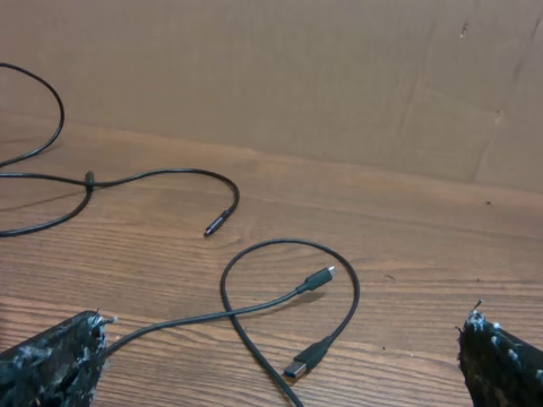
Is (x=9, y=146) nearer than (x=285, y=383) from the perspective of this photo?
No

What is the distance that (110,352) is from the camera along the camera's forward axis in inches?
10.70

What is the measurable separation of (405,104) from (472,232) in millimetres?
225

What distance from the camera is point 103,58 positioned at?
58.1 centimetres

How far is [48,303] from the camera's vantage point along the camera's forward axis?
304mm

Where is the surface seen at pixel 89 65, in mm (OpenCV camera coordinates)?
(-285, -218, 587)

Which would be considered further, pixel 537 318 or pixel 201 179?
pixel 201 179

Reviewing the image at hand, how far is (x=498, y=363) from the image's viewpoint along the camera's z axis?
3.03 inches

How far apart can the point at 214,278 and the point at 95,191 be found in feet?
0.69

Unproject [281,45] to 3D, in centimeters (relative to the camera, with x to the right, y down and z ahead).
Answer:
(1.5, -23.6, 54.8)

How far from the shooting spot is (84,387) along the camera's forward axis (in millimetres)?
88

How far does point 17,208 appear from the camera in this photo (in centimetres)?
40.8

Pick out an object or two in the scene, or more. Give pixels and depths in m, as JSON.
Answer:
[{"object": "plug", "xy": [320, 277], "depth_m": 0.340}]

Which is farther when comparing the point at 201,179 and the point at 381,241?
the point at 201,179

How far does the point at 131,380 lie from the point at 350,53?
0.50 metres

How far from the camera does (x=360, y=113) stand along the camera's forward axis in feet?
1.92

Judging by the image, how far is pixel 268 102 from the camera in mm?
591

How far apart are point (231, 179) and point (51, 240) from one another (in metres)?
0.23
